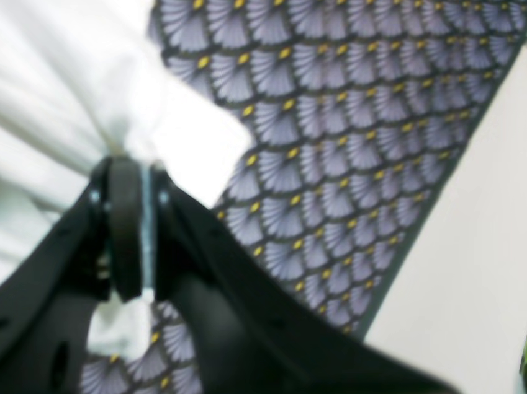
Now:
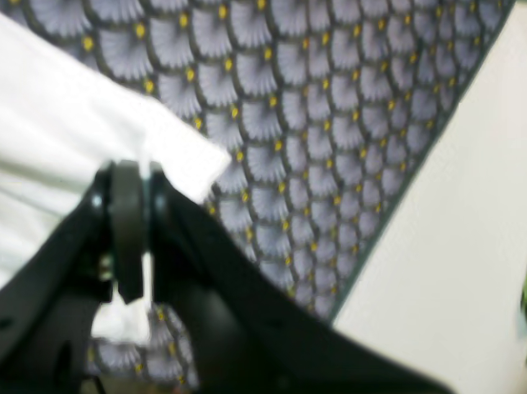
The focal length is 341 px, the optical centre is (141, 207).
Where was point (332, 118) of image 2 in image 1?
[347, 133]
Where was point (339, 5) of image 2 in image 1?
[356, 17]
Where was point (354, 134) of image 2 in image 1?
[370, 153]
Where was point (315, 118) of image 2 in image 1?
[330, 130]
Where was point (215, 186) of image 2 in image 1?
[225, 189]
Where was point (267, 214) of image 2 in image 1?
[278, 228]
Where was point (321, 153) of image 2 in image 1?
[335, 169]
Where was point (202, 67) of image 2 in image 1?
[215, 55]
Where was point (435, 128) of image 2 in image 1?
[450, 159]
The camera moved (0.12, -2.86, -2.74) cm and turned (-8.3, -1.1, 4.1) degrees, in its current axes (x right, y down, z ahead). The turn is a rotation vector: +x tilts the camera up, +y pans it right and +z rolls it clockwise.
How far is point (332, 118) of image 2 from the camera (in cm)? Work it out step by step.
Same point in image 1: (347, 133)
Lens distortion: small
Without the rotation = (347, 133) rotated by (8.3, 1.1, -4.1) degrees = (358, 62)
Shift in y = 62 - 118 = -56 px
Pixels from centre = 62 - 207 = -145 px
Depth = (focal length × move down - pixels from centre × move ahead) / shift = (341 × (-2.86) - (-145) × (-2.74)) / (-56) = (-975.26 - 397.3) / (-56) = -1372.56 / (-56) = 24.5 cm
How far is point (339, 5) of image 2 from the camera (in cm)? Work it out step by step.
Same point in image 1: (356, 17)
Lens distortion: small
Without the rotation = (356, 17) rotated by (8.3, 1.1, -4.1) degrees = (371, -75)
Shift in y = -75 - 5 = -80 px
Pixels from centre = -75 - 207 = -282 px
Depth = (focal length × move down - pixels from centre × move ahead) / shift = (341 × (-2.86) - (-282) × (-2.74)) / (-80) = (-975.26 - 772.68) / (-80) = -1747.94 / (-80) = 21.8 cm
